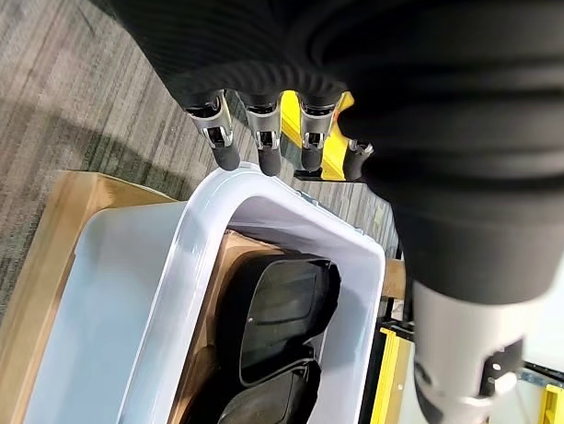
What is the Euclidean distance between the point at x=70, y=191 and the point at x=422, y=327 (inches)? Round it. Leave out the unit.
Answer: 25
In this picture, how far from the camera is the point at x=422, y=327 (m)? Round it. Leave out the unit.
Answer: 0.07
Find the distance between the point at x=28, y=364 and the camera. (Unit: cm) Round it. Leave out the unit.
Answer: 39
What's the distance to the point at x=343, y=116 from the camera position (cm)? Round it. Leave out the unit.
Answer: 7
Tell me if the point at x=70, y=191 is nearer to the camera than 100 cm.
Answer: Yes
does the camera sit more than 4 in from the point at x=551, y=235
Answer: No
